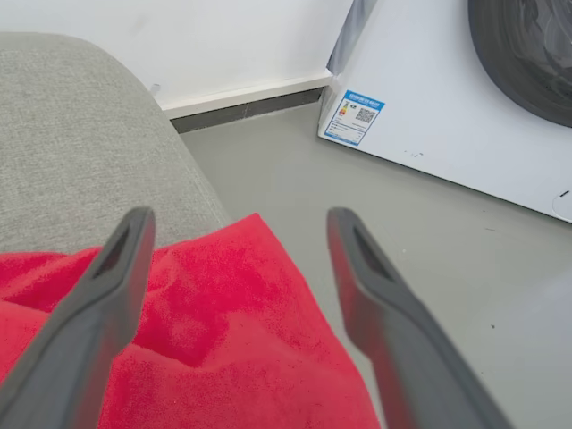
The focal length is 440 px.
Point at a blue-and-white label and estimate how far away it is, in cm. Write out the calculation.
Location: (358, 108)
Opposite edges: (341, 141), (366, 96)
Size in pixels = √((366 - 341)² + (141 - 96)²) = 51 px
Real size ≈ 9.6 cm
Distance = focal length × real size / size in pixels = 440 × 9.6 / 51 = 82.8 cm
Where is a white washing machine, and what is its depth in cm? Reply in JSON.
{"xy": [569, 63], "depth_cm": 59.2}
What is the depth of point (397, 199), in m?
0.808
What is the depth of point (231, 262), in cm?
20.6
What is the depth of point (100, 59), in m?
0.339
